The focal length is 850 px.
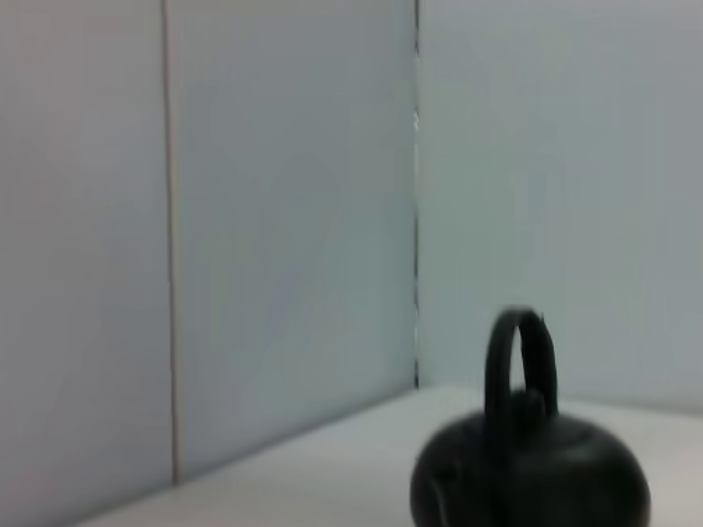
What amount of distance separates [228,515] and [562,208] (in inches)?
19.33

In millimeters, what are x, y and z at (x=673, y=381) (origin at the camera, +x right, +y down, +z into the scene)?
(323, 119, 866)

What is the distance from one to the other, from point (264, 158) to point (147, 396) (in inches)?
9.04

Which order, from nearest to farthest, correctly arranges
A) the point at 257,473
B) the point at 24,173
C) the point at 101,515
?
1. the point at 24,173
2. the point at 101,515
3. the point at 257,473

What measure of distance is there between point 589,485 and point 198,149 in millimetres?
387

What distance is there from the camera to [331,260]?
0.830 meters

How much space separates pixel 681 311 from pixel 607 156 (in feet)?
0.561

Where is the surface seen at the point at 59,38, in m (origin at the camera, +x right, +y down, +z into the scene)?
(-0.190, -0.147, 0.554)

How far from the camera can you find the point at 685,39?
825 mm

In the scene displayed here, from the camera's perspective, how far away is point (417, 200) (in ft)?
3.200

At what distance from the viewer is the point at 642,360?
2.881 ft

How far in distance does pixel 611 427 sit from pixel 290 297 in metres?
0.326

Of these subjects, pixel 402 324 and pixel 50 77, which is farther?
pixel 402 324

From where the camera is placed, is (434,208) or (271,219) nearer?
(271,219)

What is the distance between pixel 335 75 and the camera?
2.697ft

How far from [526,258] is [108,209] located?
0.488 meters

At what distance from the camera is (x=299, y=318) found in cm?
78.9

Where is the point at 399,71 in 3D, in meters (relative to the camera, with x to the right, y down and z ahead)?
(0.052, -0.210, 0.930)

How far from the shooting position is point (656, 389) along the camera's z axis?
2.871 feet

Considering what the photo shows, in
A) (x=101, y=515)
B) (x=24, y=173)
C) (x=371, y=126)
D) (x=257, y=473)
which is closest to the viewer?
(x=24, y=173)

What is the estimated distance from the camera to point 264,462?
715 mm

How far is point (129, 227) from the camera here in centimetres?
61.0

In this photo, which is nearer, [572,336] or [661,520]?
[661,520]
